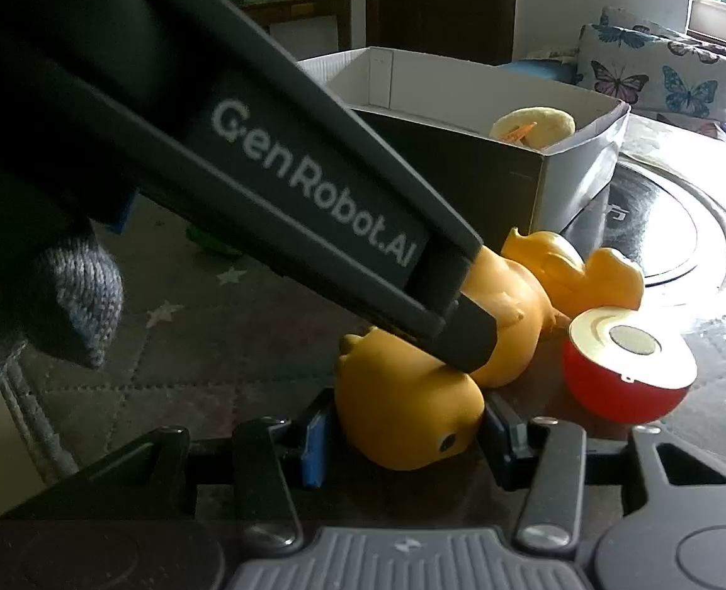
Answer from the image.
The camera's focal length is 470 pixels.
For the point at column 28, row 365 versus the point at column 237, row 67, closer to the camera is the point at column 237, row 67.
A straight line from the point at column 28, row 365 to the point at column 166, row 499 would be 20 cm long.
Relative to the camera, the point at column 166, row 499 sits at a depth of 7 cm.
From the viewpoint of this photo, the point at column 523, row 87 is 37 cm away.
